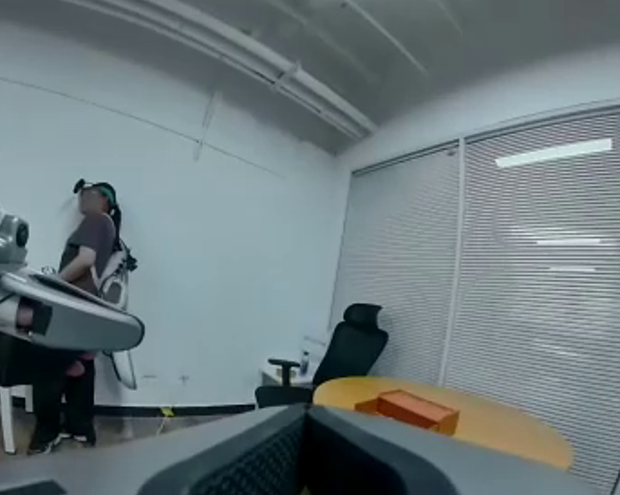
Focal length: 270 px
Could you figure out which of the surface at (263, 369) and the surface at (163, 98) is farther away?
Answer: As for the surface at (263, 369) and the surface at (163, 98), the farther away is the surface at (263, 369).
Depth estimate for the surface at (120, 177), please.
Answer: The range from the camera to the surface at (120, 177) is 1.73 meters.
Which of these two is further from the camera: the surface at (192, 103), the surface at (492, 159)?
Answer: Of the surface at (192, 103) and the surface at (492, 159), the more remote from the camera is the surface at (192, 103).
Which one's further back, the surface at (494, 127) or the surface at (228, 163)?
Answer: Between the surface at (494, 127) and the surface at (228, 163), the greater distance from the camera belongs to the surface at (228, 163).
